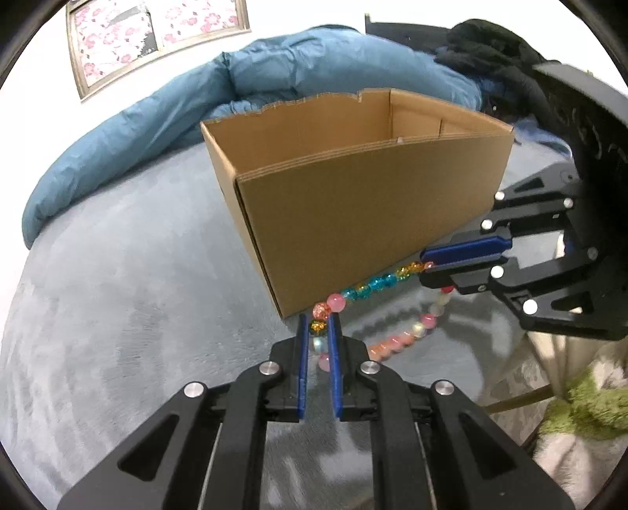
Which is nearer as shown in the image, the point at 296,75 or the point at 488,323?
the point at 488,323

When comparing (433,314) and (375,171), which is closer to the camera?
(375,171)

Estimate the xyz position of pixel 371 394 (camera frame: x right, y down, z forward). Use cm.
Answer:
(1.9, 4.3, 7.0)

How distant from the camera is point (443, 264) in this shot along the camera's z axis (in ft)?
0.45

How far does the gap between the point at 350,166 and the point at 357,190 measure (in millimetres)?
16

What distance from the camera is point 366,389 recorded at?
0.237 ft

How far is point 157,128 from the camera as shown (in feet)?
1.48

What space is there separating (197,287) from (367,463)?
0.19 m

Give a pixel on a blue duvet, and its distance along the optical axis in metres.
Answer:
(156, 130), 0.453 metres

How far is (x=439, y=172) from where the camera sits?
0.14 meters

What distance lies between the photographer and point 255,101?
548mm

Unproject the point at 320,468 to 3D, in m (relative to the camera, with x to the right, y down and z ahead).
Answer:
(0.004, 0.113, 0.099)

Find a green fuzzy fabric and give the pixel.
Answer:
(580, 404)

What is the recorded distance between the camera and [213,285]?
199 mm

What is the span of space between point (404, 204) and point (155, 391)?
0.715 feet

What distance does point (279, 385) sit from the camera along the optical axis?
0.07 metres

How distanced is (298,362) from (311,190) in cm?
7.6

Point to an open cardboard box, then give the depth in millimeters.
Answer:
[353,204], 127 millimeters

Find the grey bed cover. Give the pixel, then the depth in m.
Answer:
[117,294], 0.199 m

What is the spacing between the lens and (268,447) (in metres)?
0.11

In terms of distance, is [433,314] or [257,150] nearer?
[433,314]
